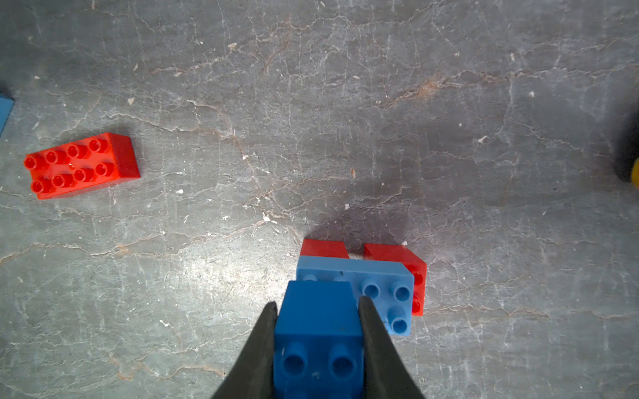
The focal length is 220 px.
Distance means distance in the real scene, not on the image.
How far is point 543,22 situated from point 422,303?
0.705ft

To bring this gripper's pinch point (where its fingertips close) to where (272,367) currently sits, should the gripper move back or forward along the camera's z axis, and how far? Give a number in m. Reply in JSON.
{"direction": "back", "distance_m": 0.030}

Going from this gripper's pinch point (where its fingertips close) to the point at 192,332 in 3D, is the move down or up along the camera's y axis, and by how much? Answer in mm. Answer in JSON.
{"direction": "down", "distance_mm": 58}

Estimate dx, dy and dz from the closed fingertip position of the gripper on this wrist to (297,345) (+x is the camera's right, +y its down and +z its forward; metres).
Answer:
(-0.006, -0.005, -0.024)

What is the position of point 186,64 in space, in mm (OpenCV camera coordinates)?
(-100, -95, 175)

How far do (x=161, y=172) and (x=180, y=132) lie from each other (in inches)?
1.33

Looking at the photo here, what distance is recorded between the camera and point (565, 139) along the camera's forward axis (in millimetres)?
173

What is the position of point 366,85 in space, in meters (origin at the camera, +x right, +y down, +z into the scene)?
(0.040, -0.078, 0.173)

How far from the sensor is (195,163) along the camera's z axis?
17.9 centimetres

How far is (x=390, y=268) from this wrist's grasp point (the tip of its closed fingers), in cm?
5.6

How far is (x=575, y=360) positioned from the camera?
18.2 cm

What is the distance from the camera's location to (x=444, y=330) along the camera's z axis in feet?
0.599

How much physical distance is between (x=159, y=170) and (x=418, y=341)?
0.812 feet

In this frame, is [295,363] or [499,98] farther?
[499,98]

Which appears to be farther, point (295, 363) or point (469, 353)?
point (469, 353)

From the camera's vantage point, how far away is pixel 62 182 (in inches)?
6.40

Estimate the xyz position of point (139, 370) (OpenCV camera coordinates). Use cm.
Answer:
(-14.8, 14.0, 18.9)

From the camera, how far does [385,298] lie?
0.122 m

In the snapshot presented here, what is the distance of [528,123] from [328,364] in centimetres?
21.6

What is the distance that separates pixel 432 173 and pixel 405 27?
0.107 meters

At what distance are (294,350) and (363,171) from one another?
5.22 inches

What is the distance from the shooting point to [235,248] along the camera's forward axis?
182mm

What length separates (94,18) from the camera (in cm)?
17.4

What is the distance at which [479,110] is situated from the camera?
17.3 centimetres
